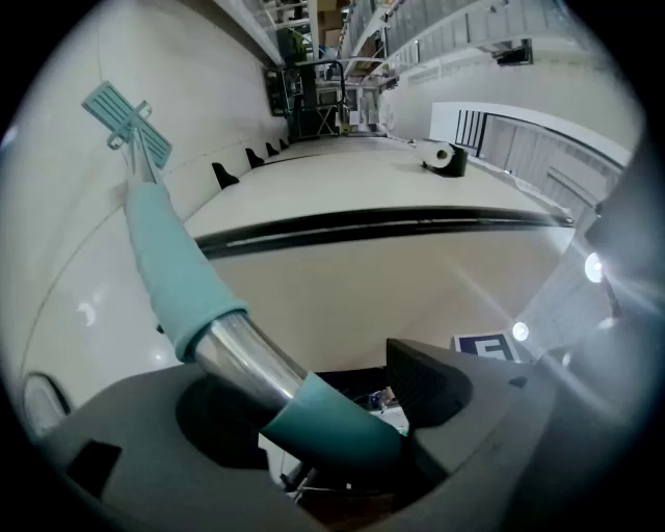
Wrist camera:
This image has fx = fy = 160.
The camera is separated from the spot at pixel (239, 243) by 0.32 m.
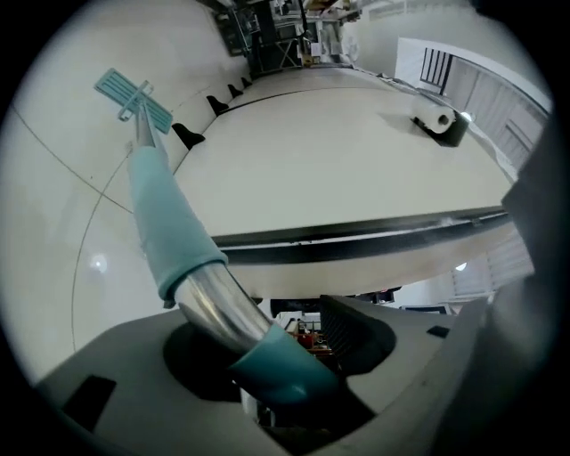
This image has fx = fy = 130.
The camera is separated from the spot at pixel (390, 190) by 0.20 m.
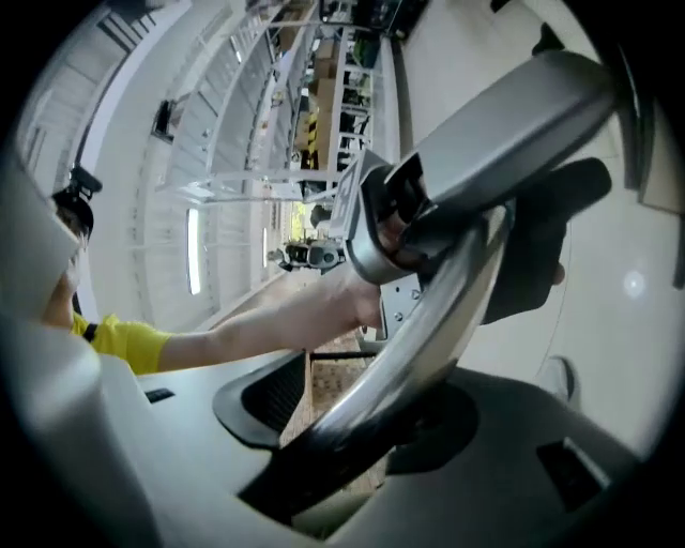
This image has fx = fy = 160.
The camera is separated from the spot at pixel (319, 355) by 1.34 m.
